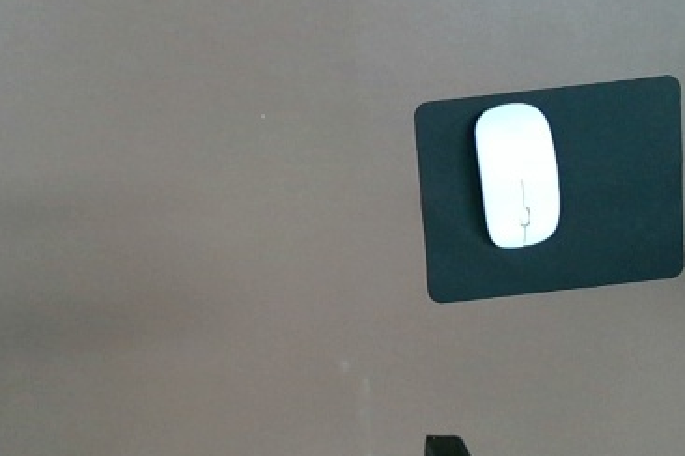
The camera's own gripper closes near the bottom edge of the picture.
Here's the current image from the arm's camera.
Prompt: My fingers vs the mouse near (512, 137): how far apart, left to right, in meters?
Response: 0.201 m to the right.

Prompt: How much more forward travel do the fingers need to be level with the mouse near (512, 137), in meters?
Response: 0.391 m.

